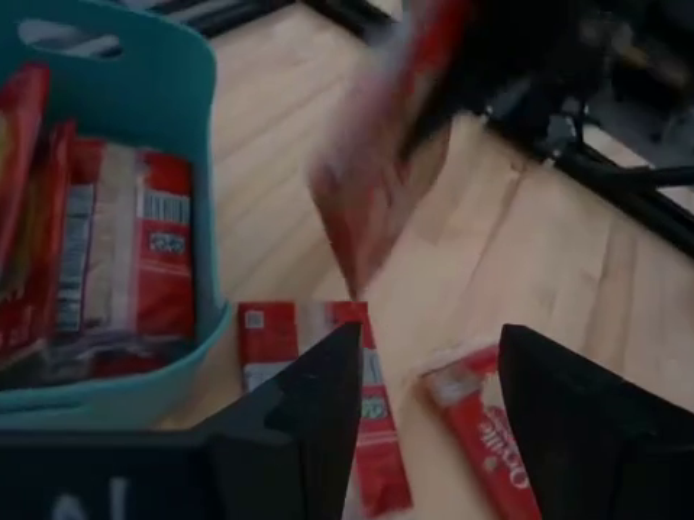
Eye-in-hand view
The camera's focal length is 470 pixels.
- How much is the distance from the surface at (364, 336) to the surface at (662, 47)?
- Approximately 26.7 cm
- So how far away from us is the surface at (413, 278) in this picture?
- Approximately 43.3 cm
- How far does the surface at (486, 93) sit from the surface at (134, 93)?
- Approximately 30.3 cm
